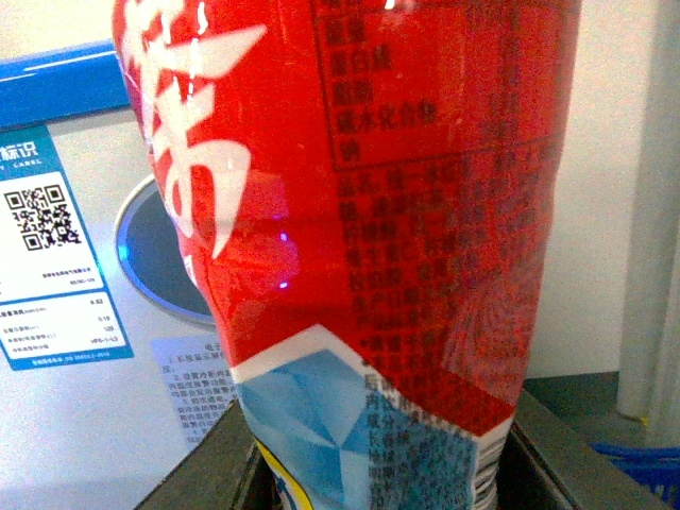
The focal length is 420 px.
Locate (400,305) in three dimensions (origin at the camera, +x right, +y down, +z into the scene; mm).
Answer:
(8, 6, 57)

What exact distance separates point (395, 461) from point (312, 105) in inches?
1.94

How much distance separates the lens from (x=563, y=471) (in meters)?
0.06

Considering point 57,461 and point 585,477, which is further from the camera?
point 57,461

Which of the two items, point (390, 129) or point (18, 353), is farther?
point (18, 353)

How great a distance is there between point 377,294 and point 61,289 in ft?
0.72

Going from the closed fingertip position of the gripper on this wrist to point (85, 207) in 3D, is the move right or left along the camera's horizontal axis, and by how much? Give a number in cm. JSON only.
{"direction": "left", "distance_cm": 13.0}

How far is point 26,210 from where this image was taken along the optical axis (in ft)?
0.67

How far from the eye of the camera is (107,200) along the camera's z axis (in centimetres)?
19.9

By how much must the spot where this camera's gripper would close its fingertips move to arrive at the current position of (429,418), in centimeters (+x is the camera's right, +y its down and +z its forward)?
(0.5, 0.0, -4.0)

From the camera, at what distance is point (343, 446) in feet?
0.20

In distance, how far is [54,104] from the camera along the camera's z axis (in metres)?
0.18

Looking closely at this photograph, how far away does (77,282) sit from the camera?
0.709ft

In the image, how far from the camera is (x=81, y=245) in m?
0.21

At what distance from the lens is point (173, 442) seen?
25.2 centimetres

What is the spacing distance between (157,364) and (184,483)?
191 mm

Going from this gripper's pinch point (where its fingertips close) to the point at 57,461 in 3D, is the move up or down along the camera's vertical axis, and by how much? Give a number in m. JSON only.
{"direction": "down", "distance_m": 0.105}

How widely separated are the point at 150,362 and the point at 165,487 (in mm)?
191

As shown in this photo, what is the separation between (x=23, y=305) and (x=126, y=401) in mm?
76

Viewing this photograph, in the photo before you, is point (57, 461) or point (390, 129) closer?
point (390, 129)

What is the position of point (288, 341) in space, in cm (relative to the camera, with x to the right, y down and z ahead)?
(-0.7, 1.1, 5.9)

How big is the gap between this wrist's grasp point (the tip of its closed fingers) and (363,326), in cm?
4.5

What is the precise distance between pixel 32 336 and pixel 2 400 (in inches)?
2.09

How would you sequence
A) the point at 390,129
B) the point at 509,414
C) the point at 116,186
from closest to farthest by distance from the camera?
the point at 390,129
the point at 509,414
the point at 116,186

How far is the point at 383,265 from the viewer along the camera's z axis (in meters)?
0.06

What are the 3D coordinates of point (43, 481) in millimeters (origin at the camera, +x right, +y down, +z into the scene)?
(-192, 143, 270)

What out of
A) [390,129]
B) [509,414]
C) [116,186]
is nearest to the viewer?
[390,129]
